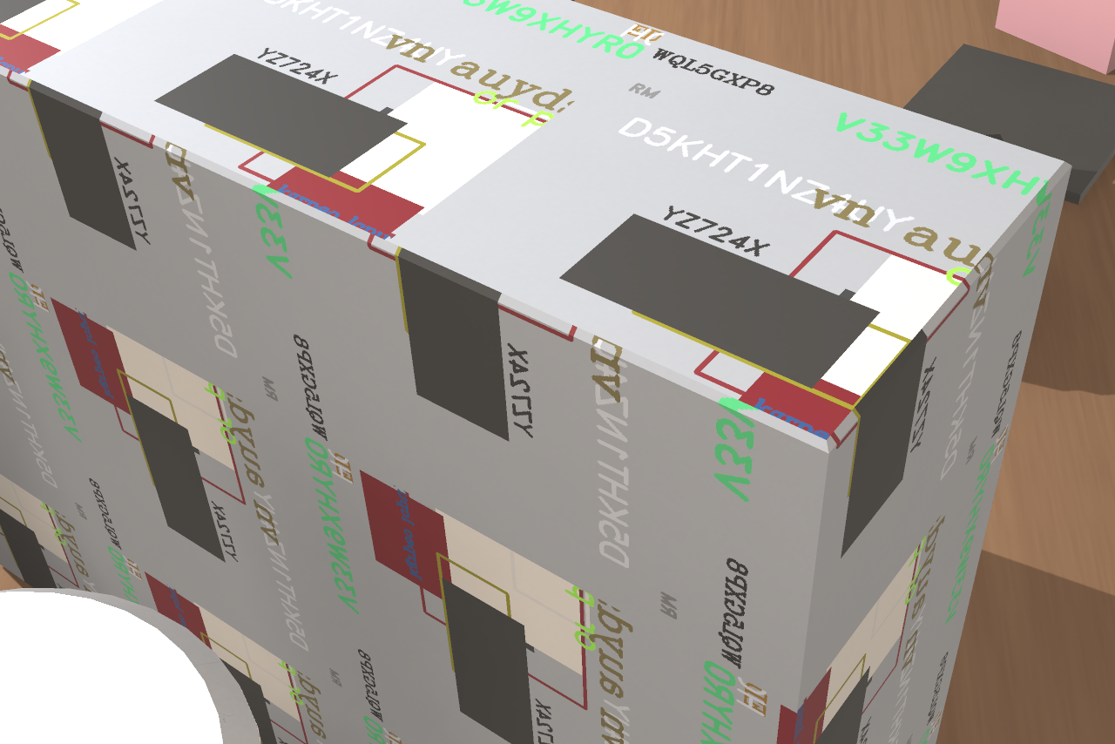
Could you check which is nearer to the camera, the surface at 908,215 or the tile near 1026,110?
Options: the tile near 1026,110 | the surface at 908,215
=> the surface at 908,215
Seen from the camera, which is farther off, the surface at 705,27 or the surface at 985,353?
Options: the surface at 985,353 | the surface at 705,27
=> the surface at 705,27
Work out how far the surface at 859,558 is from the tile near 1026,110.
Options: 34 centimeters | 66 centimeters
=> 34 centimeters
